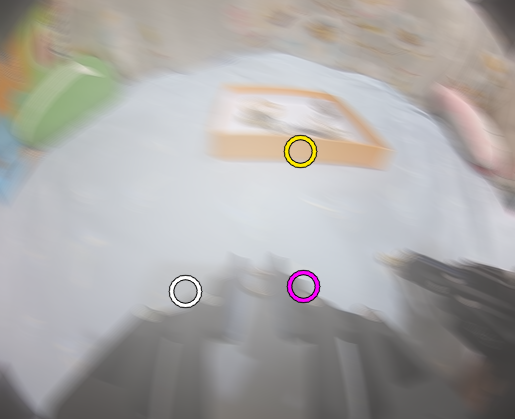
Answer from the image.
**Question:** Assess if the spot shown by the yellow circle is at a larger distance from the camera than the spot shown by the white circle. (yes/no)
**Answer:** Yes.

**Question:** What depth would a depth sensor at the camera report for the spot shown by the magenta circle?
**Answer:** 9 centimetres.

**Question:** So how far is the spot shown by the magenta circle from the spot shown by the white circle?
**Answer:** 8 centimetres.

